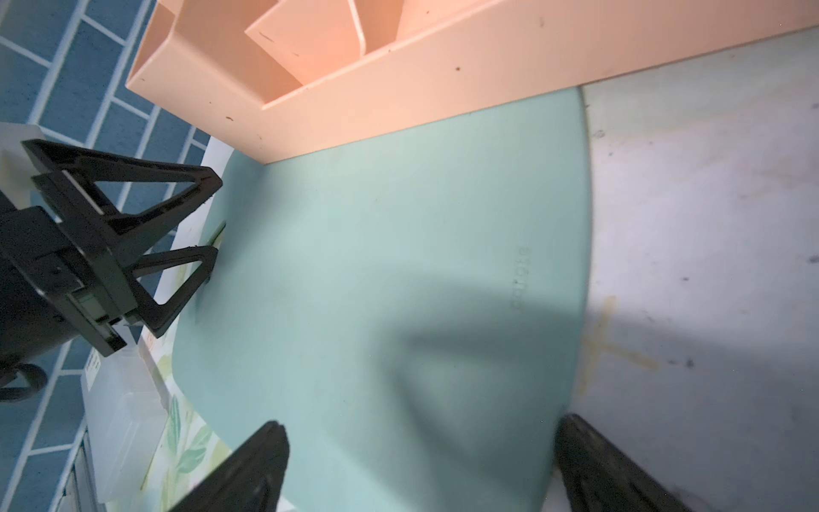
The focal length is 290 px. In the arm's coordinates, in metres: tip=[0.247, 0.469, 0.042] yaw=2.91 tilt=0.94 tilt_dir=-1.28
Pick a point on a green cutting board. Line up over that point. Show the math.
Green cutting board: at (382, 322)
Going straight down, the gripper lands at: (440, 413)
Offset right in the picture ≈ -0.028 m
Offset up in the picture ≈ 0.033 m
Picture right, in the arm's axes = (cos(yaw), sin(yaw)) = (cos(2.91), sin(2.91)) = (-0.973, 0.230)
Picture up, in the arm's axes = (-sin(yaw), cos(yaw)) = (-0.230, -0.973)
Move = offset right × picture right + offset up × picture up = -0.028 × (-0.973, 0.230) + 0.033 × (-0.230, -0.973) = (0.020, -0.039) m
New position = tip + move = (0.247, 0.469) + (0.020, -0.039) = (0.267, 0.430) m
Distance to move = √(0.020² + (-0.039)²) = 0.044 m
Lined up already (within 0.02 m)? 0.044 ≥ 0.02, so no
